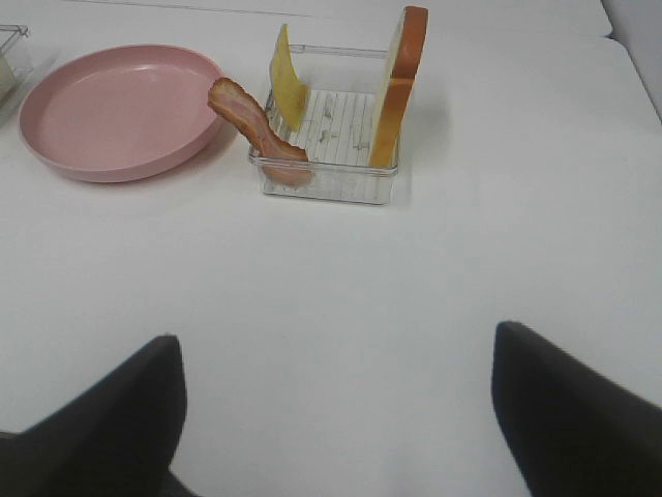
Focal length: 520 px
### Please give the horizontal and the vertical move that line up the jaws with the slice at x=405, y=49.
7cm right, then 6cm up

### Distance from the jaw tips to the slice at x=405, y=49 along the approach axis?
35cm

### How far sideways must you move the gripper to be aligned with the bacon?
8cm left

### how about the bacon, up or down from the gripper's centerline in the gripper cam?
Up

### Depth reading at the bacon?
45cm

